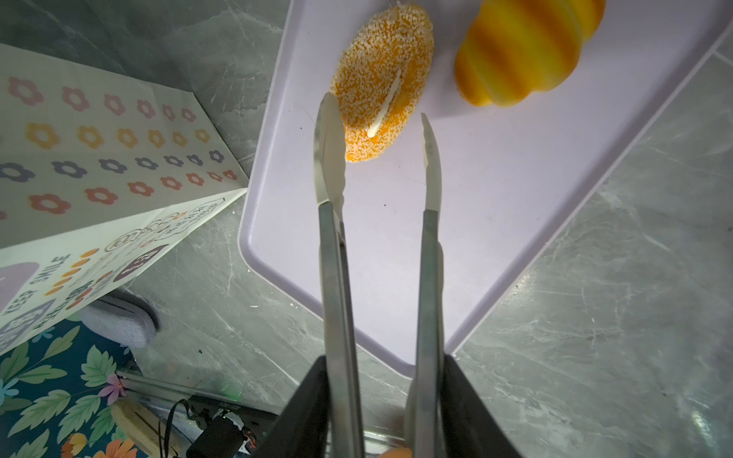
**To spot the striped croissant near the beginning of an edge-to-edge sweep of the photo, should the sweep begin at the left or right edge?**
Right.

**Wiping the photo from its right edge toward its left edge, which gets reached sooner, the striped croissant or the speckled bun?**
The striped croissant.

